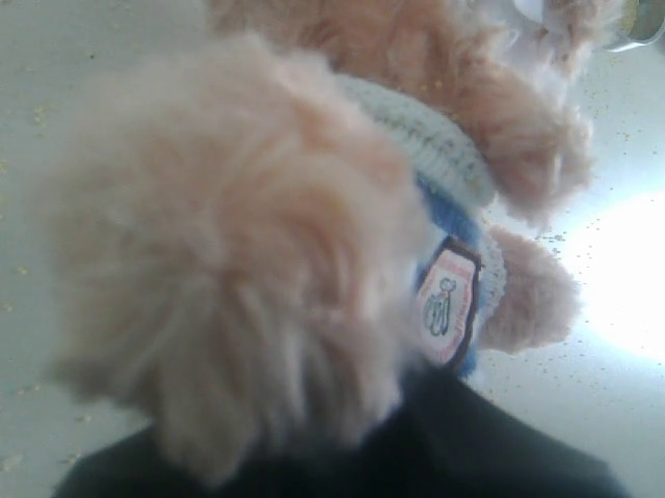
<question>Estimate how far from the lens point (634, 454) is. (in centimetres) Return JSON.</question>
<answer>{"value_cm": 42.0}</answer>
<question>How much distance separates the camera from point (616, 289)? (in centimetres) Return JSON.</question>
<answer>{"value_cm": 41.3}</answer>
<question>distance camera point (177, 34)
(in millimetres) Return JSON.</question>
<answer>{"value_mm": 205}</answer>
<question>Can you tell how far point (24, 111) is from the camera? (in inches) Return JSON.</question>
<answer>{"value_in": 6.9}</answer>
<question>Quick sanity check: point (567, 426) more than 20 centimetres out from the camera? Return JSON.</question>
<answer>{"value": true}</answer>
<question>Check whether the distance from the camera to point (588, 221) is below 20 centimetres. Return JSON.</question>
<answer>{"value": false}</answer>
